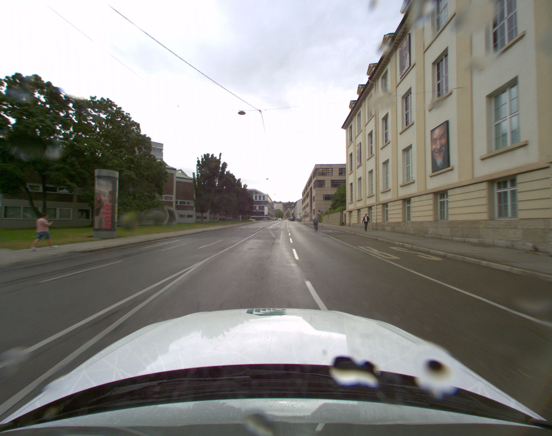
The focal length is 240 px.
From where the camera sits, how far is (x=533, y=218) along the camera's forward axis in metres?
10.7

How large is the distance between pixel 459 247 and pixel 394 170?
1337 cm

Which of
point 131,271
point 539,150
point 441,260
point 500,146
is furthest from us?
point 500,146

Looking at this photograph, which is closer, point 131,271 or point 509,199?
point 131,271

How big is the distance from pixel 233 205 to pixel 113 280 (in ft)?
205

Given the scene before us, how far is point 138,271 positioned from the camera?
7.00 metres

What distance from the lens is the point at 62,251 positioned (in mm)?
10207

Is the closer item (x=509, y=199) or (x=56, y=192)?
(x=509, y=199)

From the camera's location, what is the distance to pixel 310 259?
8.79 metres

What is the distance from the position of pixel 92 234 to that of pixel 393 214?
25648 millimetres

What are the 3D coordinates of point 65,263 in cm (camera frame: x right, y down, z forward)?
(-764, 164, 839)

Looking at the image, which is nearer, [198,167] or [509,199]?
[509,199]

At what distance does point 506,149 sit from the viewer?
11901 mm

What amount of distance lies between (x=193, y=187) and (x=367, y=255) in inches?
1907

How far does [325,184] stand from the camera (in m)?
75.6

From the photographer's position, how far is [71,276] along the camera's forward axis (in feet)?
21.2

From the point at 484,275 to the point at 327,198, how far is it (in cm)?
7019

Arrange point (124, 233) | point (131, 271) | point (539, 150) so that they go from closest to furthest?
point (131, 271) < point (539, 150) < point (124, 233)

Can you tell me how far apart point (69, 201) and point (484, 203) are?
145 feet

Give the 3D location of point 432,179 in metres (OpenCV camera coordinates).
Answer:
(10.96, -2.67, 17.75)

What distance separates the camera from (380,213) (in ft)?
88.3

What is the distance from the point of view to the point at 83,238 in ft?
49.8

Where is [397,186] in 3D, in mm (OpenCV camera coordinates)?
(11089, -2843, 23067)
